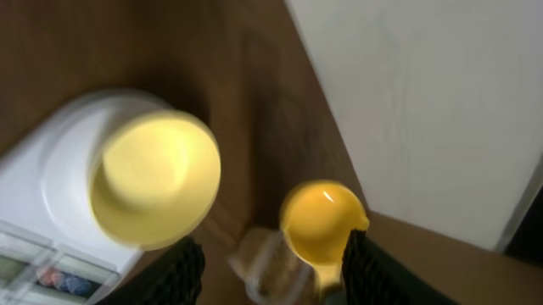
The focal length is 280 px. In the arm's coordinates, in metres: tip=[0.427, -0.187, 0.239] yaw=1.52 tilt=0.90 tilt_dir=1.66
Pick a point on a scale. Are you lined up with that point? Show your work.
Scale: at (64, 263)
Going straight down, the gripper lands at: (65, 135)
Offset right in the image ≈ -0.023 m
Offset up in the image ≈ -0.120 m
Image right, in the arm's axes = (cos(yaw), sin(yaw)) = (cos(1.52), sin(1.52)) = (0.051, 0.999)
Image up, in the arm's axes = (-sin(yaw), cos(yaw)) = (-0.999, 0.051)
Move = offset right × image right + offset up × image up = -0.023 × (0.051, 0.999) + (-0.120) × (-0.999, 0.051) = (0.119, -0.029) m
Goal = tip + move = (0.427, -0.187) + (0.119, -0.029) = (0.546, -0.216) m
Distance to move = √(0.119² + (-0.029)²) = 0.122 m
Lined up (within 0.02 m)? 0.122 ≥ 0.02, so no
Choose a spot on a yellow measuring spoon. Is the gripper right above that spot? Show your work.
Yellow measuring spoon: at (323, 213)
Going straight down, the gripper lands at: (65, 135)
Offset right in the image ≈ 0.116 m
Offset up in the image ≈ -0.056 m
Image right, in the arm's axes = (cos(yaw), sin(yaw)) = (cos(1.52), sin(1.52)) = (0.051, 0.999)
Image up, in the arm's axes = (-sin(yaw), cos(yaw)) = (-0.999, 0.051)
Move = offset right × image right + offset up × image up = 0.116 × (0.051, 0.999) + (-0.056) × (-0.999, 0.051) = (0.062, 0.113) m
Goal = tip + move = (0.427, -0.187) + (0.062, 0.113) = (0.489, -0.074) m
Distance to move = √(0.062² + 0.113²) = 0.129 m
Lined up (within 0.02 m)? 0.129 ≥ 0.02, so no
